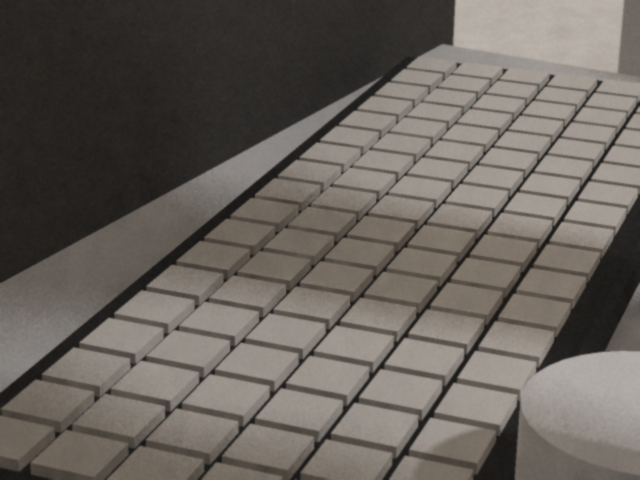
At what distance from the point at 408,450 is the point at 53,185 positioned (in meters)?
0.18

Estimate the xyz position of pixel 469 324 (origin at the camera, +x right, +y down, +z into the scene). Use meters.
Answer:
(0.039, 0.022, 0.433)

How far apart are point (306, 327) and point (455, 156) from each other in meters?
0.14

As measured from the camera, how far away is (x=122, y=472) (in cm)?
36.1

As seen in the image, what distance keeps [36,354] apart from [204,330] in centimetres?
5.4

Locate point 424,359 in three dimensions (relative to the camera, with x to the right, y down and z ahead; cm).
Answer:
(2.6, 3.0, 41.4)

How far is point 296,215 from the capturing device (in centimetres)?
51.0

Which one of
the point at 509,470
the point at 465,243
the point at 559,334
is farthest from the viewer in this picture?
the point at 465,243

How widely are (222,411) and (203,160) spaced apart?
207 mm

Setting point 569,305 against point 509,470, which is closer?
point 509,470

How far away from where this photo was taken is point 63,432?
0.38 metres

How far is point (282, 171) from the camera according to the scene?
1.793 feet

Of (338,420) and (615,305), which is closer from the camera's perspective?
(338,420)

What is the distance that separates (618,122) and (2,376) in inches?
10.12

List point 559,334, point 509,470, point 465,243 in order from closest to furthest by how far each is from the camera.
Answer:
point 509,470 < point 559,334 < point 465,243

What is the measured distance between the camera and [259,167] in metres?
0.59

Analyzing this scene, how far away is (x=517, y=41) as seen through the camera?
3323 mm

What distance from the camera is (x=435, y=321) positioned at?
435 mm

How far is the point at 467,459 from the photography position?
0.37 metres

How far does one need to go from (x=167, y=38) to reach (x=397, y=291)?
0.14 meters

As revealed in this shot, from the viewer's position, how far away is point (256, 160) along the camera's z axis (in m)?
0.60

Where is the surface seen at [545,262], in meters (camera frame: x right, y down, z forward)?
(0.065, 0.006, 0.472)
